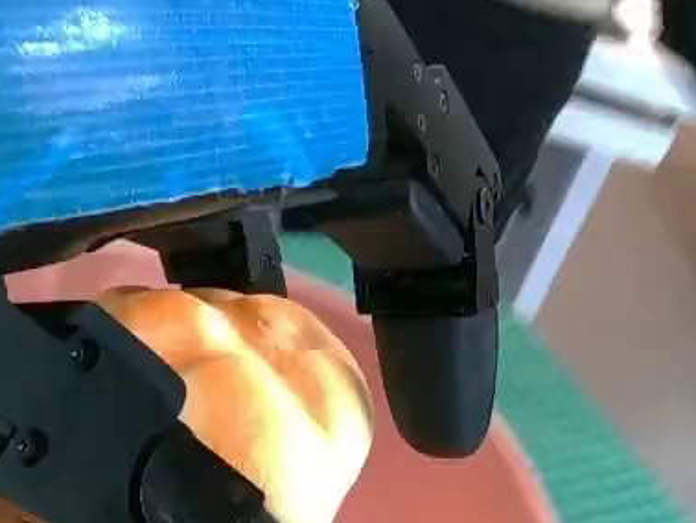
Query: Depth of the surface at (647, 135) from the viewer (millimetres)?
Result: The camera is 915 mm from the surface at (647, 135).
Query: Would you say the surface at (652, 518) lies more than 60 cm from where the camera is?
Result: no
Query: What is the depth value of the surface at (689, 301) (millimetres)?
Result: The surface at (689, 301) sits about 2276 mm away.
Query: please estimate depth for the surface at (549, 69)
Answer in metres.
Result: I'd say 0.756 m.
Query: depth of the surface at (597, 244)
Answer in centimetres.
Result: I'd say 244.6 cm.
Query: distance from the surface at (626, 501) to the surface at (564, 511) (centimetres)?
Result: About 3.8 cm.
